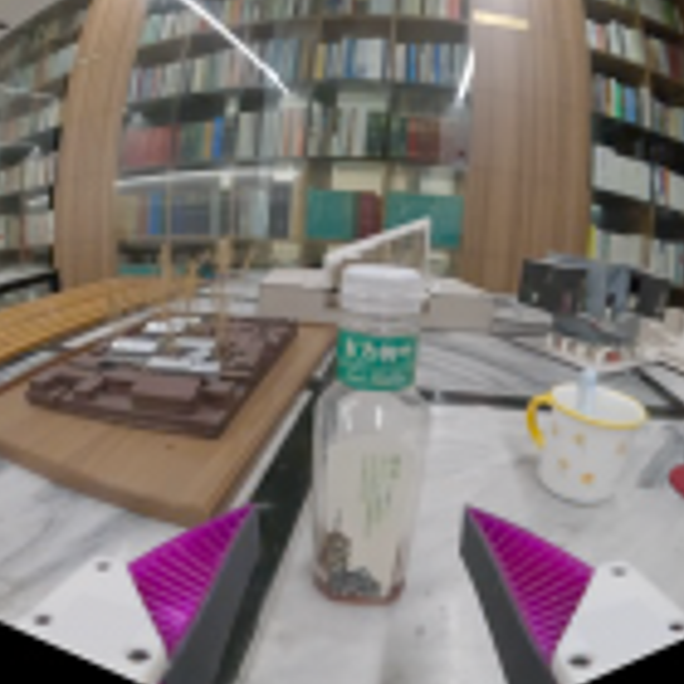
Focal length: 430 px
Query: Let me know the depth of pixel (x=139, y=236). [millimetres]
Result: 2596 millimetres
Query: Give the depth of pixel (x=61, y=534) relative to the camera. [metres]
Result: 0.262 metres
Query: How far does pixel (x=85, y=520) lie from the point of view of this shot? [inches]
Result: 11.3 inches
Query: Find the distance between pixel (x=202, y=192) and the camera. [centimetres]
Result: 246.0 centimetres
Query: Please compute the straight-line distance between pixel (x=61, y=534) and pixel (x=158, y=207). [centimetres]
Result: 267.1 centimetres
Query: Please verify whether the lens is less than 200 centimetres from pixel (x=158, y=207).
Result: nope
